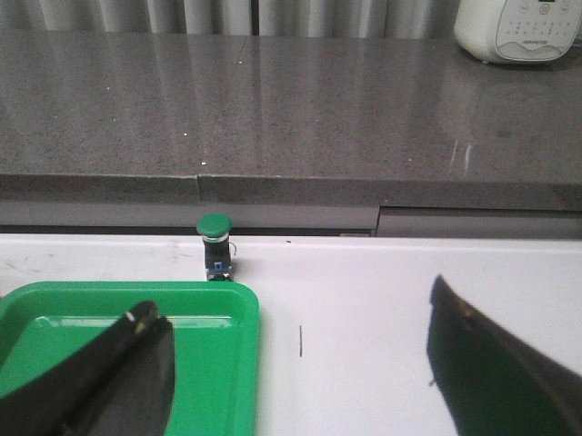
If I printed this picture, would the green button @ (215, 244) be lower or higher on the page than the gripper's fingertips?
Higher
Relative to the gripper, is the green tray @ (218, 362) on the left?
Yes
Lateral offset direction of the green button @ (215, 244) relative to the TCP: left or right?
left
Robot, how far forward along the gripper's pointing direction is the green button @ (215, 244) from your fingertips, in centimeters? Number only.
34.6
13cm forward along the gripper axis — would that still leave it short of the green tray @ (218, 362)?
Yes
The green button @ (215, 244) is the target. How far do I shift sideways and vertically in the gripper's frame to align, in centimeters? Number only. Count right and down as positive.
(-8.5, 13.9)
